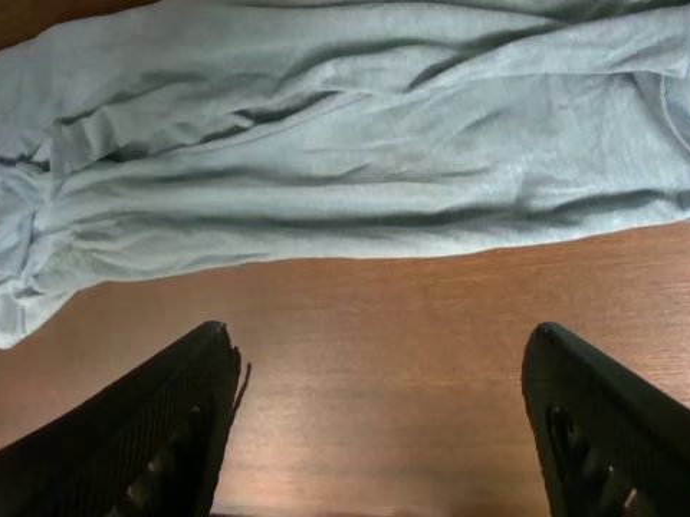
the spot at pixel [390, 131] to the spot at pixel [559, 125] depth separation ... 4.5 centimeters.
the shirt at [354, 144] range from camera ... 29.5 centimeters.
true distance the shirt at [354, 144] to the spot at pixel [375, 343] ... 14.2 centimeters.
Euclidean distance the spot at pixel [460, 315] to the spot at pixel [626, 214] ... 11.8 centimeters.
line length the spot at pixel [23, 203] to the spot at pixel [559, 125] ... 44.1 centimeters.
